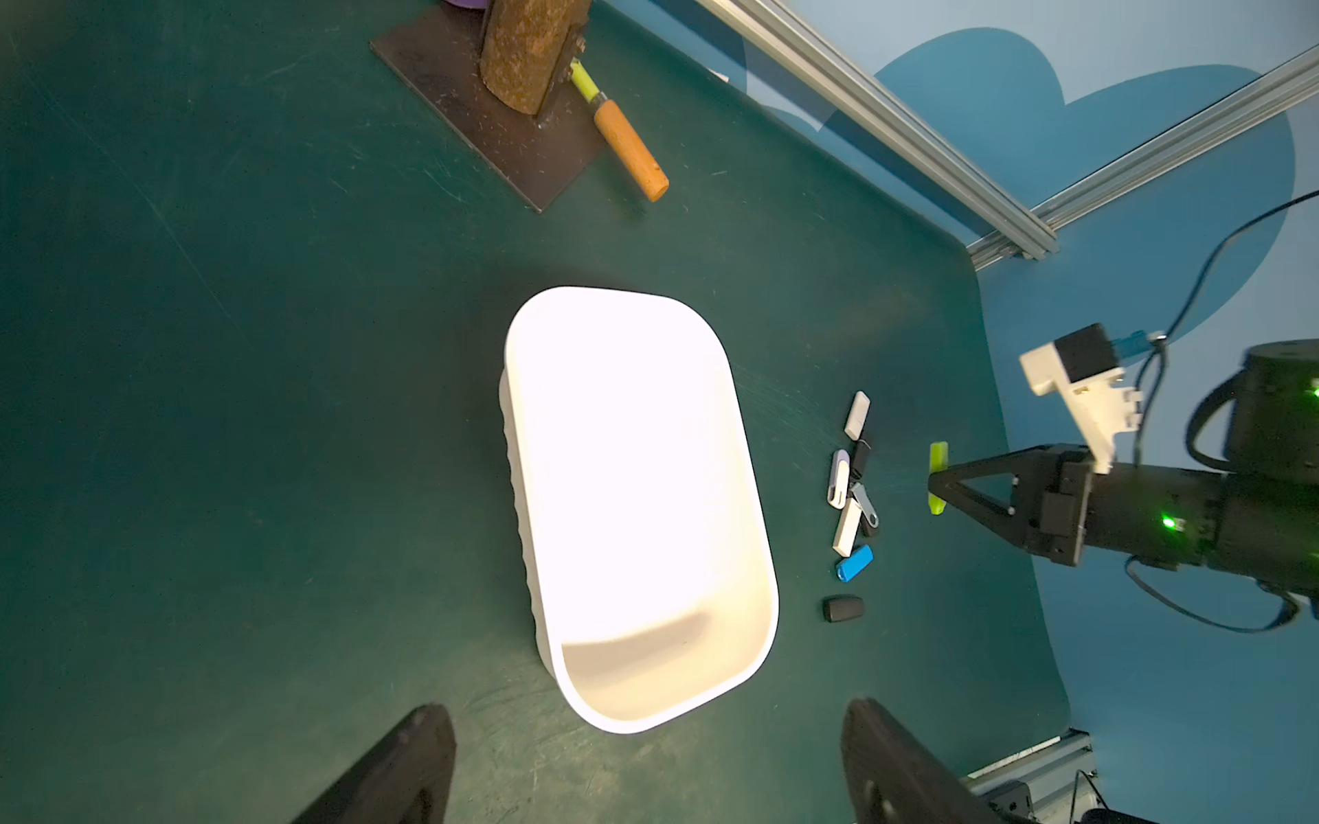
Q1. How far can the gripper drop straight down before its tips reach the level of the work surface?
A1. 21.0 cm

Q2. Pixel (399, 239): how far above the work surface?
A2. 0.0 cm

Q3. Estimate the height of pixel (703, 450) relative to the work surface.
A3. 2.8 cm

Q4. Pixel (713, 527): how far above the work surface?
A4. 2.2 cm

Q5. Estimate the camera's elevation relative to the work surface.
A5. 30.0 cm

